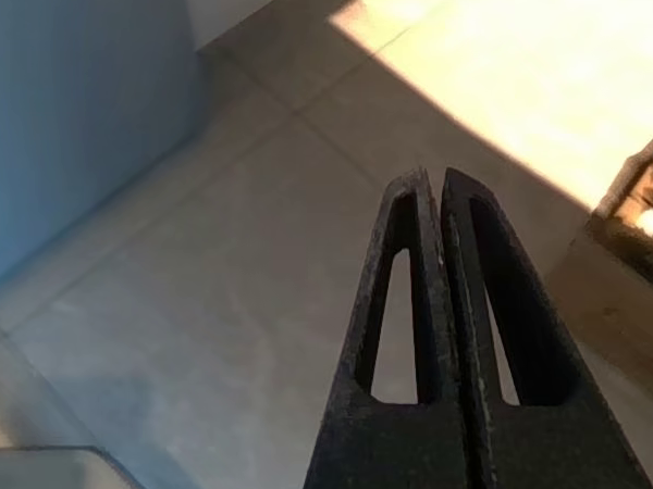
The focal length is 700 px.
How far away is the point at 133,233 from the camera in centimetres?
124.6

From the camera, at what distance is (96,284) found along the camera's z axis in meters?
1.205

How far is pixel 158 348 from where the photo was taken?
1.171 m

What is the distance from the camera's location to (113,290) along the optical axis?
120.4cm

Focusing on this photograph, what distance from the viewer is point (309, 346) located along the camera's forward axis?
1191 mm

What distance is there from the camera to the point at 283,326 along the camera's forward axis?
120.4 centimetres

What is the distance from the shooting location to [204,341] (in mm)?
1183

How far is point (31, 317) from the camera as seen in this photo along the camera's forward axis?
3.862 feet

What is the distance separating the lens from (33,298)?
119.0cm
